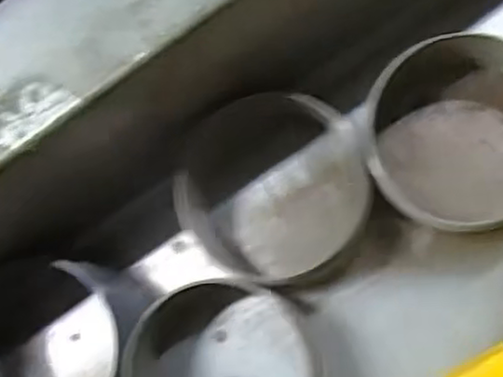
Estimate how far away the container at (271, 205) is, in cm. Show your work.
Edges: (173, 189), (374, 189)
Real size: about 15.3 cm
Size in pixels = 374 - 173 = 201 px
Focal length: about 700 px
Distance = focal length * real size / size in pixels = 700 * 15.3 / 201 = 53.3 cm
